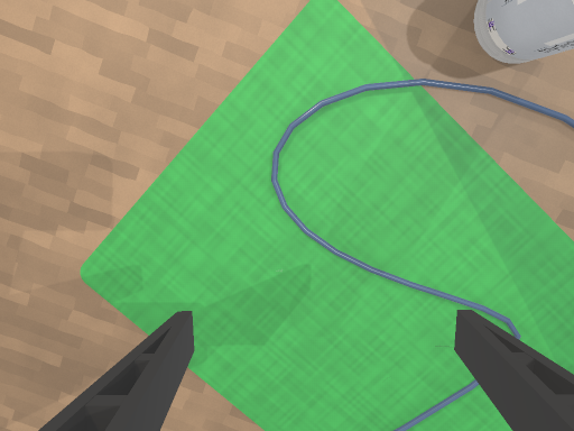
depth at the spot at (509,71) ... 23.2 cm.
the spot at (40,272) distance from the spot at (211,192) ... 12.1 cm.
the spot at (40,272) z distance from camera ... 26.4 cm.
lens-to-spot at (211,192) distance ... 24.9 cm.
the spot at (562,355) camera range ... 26.5 cm.
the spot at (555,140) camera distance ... 23.9 cm.
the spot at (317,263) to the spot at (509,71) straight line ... 15.2 cm.
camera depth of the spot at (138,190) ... 25.1 cm.
